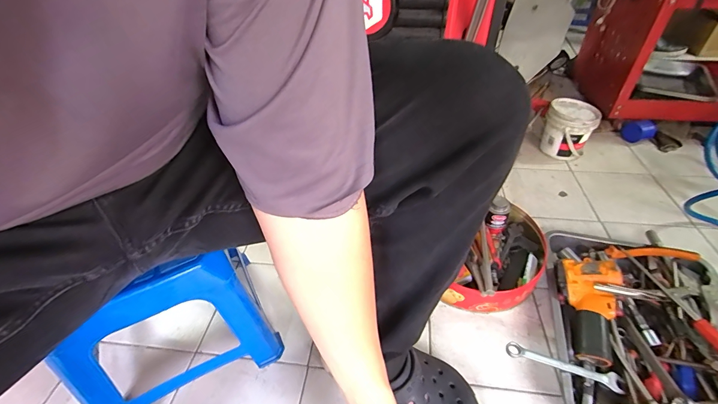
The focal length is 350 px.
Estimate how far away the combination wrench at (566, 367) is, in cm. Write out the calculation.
Edges: (506, 346), (619, 385)
Real size across the line of sight ≈ 17.9 cm
Apparent size = √((619 − 506)² + (385 − 346)²) = 120 px
Distance from the camera = focal length × real size / apparent size = 350 × 17.9 / 120 = 52.2 cm
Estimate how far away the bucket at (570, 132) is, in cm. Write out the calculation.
Edges: (580, 100), (557, 159)
Real size across the line of sight ≈ 18.1 cm
Apparent size = √((580 − 557)² + (159 − 100)²) = 63 px
Distance from the camera = focal length × real size / apparent size = 350 × 18.1 / 63 = 100.6 cm
